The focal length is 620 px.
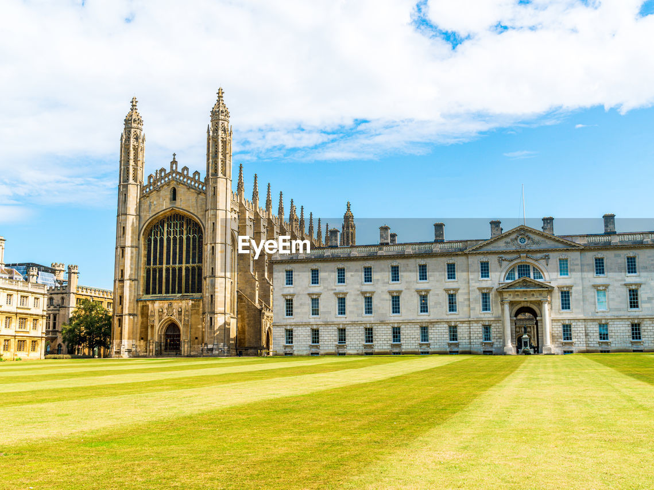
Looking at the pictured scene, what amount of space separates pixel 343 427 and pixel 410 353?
158ft

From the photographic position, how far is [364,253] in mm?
59792

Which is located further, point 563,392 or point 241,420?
point 563,392

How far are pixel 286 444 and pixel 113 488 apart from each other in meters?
2.93

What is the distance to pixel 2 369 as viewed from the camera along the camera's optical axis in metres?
35.3

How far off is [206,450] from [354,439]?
2222 mm

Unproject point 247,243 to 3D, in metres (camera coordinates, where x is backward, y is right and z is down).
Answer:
(-70.49, -8.93, -0.16)

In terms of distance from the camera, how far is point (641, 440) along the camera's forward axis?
29.6 feet

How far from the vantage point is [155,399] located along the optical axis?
1542 cm

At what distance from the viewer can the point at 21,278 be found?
227 ft

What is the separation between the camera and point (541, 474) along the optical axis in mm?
7142

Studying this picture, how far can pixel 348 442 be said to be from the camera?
30.3ft

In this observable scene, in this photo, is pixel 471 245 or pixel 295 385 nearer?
pixel 295 385

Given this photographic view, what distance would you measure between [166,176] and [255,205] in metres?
10.8

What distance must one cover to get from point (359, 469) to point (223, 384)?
532 inches

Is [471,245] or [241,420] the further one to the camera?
[471,245]

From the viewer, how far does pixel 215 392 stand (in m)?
17.0

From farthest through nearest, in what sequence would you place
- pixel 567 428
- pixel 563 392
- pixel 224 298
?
pixel 224 298 → pixel 563 392 → pixel 567 428

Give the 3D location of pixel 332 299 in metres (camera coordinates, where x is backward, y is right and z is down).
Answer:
(-60.15, 0.55, 5.28)

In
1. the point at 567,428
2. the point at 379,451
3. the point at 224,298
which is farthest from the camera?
the point at 224,298

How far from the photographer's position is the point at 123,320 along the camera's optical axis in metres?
67.3

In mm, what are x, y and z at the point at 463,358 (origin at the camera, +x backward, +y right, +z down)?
(-42413, 9292, 7751)

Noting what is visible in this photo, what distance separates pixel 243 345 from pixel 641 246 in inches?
1622
